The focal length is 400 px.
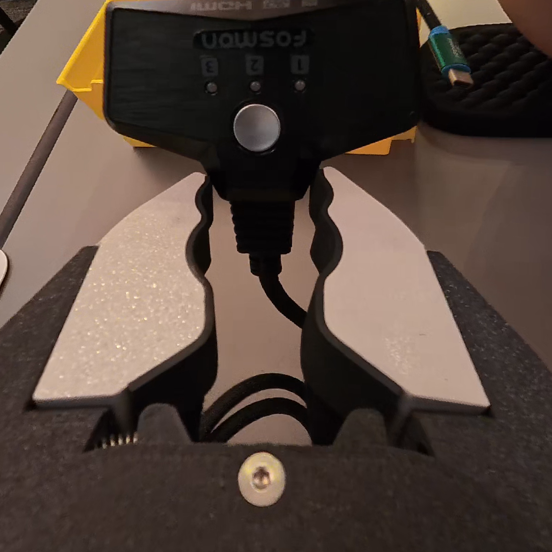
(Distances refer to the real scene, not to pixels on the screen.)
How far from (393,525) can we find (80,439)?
0.043m

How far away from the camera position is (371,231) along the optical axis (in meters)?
0.099

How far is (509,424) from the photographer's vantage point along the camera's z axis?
6.6 centimetres

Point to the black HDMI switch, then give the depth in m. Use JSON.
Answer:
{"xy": [259, 67], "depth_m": 0.105}

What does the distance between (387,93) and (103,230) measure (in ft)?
1.070

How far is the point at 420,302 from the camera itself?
8.3cm

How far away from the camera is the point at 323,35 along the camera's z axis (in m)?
0.101

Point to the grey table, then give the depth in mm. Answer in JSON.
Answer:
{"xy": [510, 266], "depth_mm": 289}

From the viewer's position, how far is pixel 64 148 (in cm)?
41.9

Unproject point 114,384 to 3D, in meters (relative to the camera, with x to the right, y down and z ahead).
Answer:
(-0.026, 0.016, 0.068)

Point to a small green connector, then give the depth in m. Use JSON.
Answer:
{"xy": [451, 57], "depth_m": 0.193}

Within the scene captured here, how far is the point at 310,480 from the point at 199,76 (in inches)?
4.01

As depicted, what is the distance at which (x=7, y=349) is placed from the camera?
71 millimetres

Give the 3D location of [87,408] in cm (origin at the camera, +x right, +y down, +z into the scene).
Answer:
(-2.9, 1.9, 6.5)

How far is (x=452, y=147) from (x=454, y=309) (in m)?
0.298

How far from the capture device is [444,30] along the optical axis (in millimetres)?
211

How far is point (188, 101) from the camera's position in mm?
110
